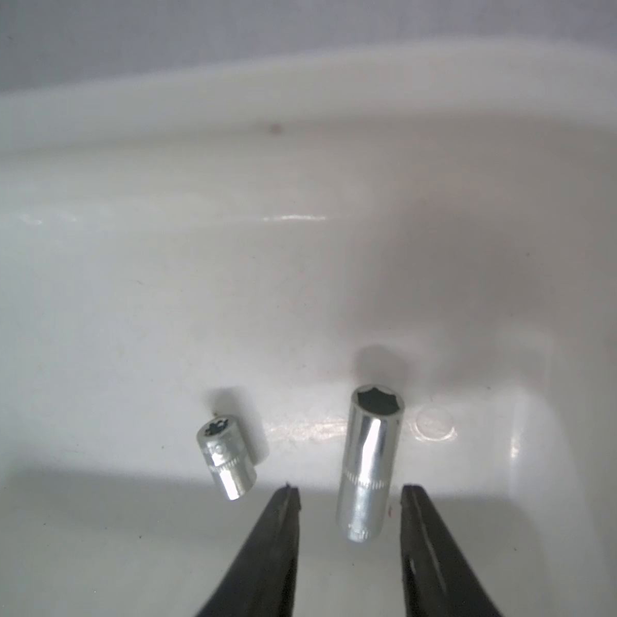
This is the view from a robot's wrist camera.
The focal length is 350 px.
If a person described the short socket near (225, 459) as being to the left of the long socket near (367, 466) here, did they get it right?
yes
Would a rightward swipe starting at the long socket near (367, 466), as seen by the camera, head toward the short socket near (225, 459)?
no
